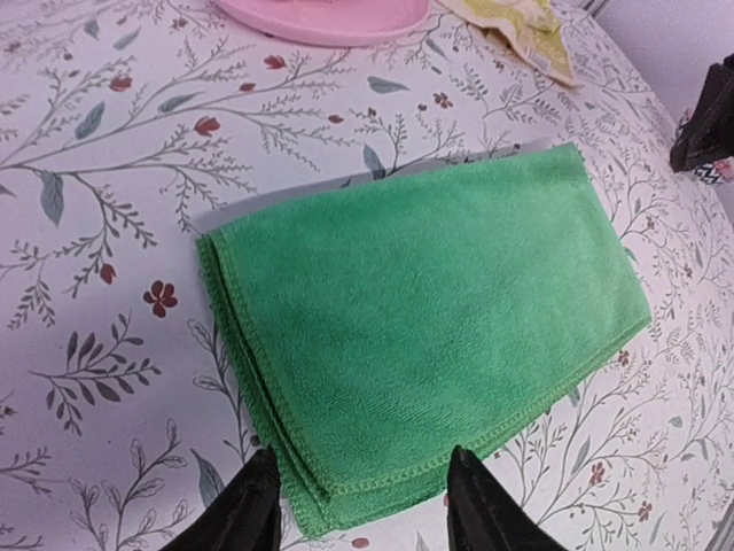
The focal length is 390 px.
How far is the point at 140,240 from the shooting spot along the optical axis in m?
0.173

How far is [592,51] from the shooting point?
436mm

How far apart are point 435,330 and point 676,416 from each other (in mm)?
251

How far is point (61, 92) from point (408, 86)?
24.7 centimetres

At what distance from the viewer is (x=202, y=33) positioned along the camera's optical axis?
23.3 cm

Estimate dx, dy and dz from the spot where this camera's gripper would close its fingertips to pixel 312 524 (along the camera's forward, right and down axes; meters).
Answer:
(0.050, -0.022, 0.057)

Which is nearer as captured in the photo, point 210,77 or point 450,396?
point 450,396

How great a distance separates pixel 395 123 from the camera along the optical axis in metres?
0.250

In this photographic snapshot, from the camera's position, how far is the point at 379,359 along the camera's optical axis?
17.6 centimetres

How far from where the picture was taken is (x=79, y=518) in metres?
0.118

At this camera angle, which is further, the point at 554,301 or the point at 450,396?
the point at 554,301

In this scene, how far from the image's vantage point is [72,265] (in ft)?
0.516

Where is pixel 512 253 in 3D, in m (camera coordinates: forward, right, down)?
(0.218, 0.087, -0.010)

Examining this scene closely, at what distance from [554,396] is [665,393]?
0.501 ft

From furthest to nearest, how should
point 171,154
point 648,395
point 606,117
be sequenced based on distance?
point 606,117
point 648,395
point 171,154

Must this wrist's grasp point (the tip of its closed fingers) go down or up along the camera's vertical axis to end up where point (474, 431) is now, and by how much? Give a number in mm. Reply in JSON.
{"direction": "down", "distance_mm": 27}

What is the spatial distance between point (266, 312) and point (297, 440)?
0.187 ft

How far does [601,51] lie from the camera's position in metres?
0.453

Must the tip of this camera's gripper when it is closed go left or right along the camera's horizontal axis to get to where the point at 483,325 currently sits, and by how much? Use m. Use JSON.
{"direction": "right", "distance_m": 0.062}

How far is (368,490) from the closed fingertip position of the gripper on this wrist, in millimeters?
74

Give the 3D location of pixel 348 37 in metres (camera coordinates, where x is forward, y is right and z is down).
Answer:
(0.242, -0.011, -0.163)

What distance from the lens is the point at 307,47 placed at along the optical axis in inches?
10.04

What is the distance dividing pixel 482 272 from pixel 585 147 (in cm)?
21.8

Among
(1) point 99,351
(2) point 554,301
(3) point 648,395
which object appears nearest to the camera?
(1) point 99,351

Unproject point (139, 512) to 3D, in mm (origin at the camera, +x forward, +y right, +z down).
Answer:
(129, -98, 106)

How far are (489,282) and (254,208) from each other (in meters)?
0.132

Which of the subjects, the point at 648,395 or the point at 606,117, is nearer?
the point at 648,395
